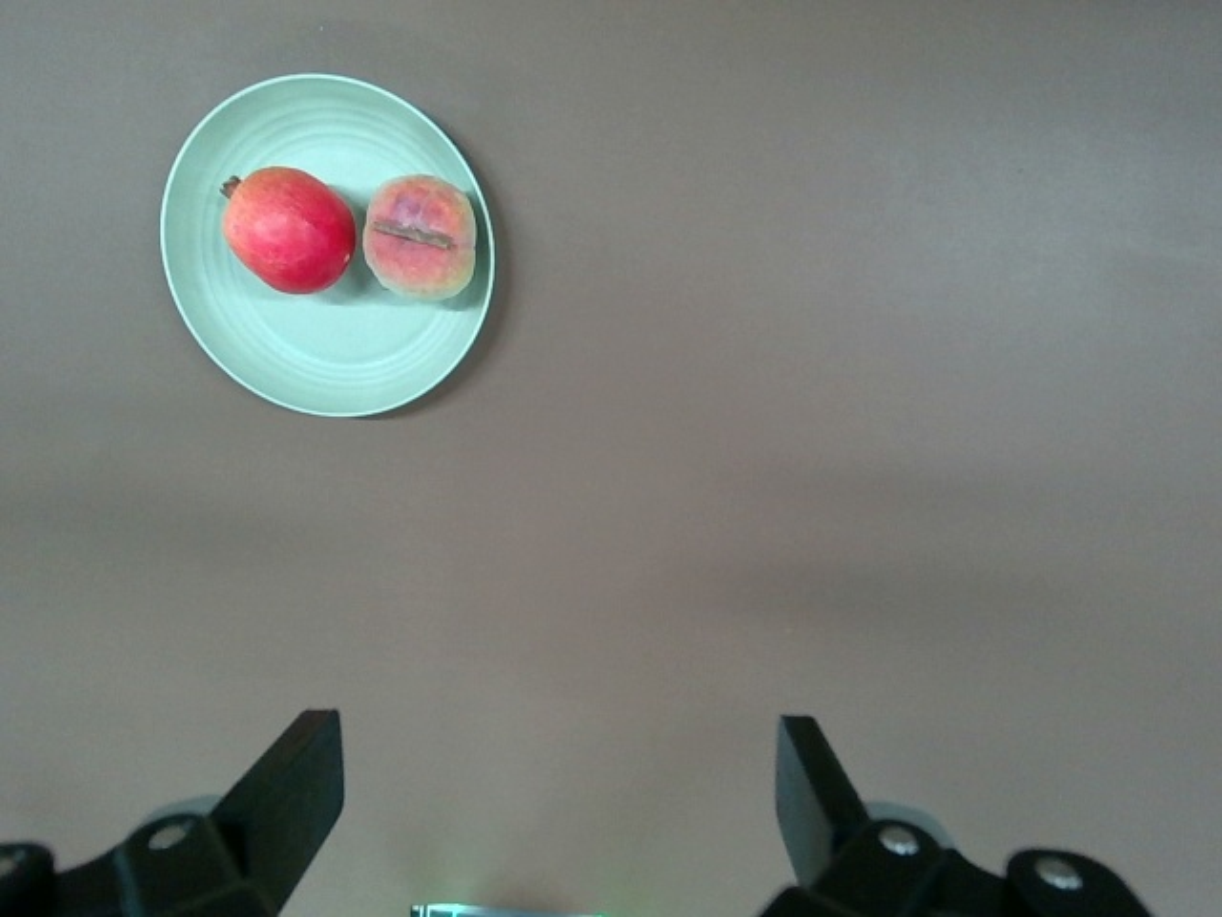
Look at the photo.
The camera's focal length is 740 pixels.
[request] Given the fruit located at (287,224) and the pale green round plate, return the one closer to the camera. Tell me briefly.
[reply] That would be the fruit.
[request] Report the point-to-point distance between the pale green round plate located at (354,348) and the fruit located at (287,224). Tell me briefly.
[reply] Around 4.2 inches.
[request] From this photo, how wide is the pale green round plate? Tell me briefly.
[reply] About 8.9 inches, judging by the image.
